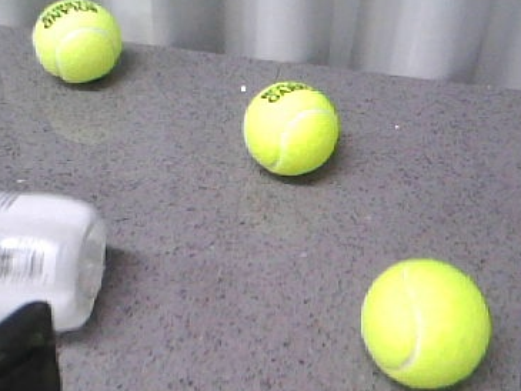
Along the approach direction, how far must the gripper still advance to reach the Wilson tennis ball at pixel (424,316) in centimeters?
Answer: 20.4
How far is the Wilson tennis ball at pixel (424,316) laterally from where the fingertips are in centimeters? Use signs: + is right.
Answer: 6.8
